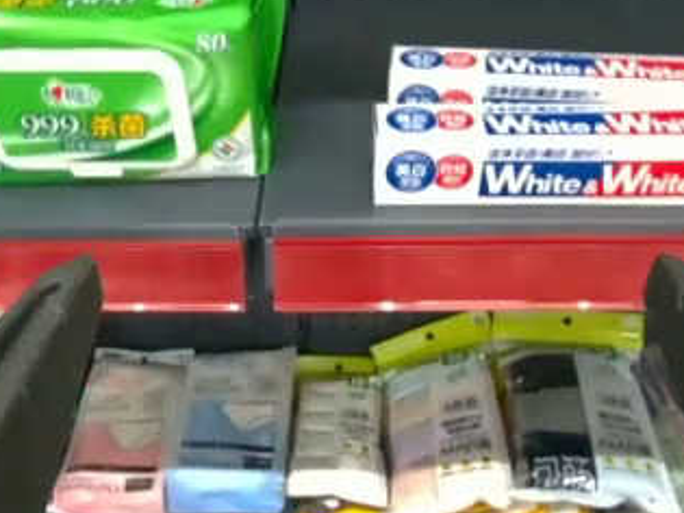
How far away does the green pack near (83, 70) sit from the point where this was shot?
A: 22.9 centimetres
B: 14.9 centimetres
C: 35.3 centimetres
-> C
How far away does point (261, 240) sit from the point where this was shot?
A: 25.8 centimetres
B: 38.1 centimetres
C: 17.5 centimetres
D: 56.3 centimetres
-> B
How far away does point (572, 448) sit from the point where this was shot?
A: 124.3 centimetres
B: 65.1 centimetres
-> B
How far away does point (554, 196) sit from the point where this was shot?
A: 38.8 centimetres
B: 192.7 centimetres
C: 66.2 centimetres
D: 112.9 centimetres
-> A
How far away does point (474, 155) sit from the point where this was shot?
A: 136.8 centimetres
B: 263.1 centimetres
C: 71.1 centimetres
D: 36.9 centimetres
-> D
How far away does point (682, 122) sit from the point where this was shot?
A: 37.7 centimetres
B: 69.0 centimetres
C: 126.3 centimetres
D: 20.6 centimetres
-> A
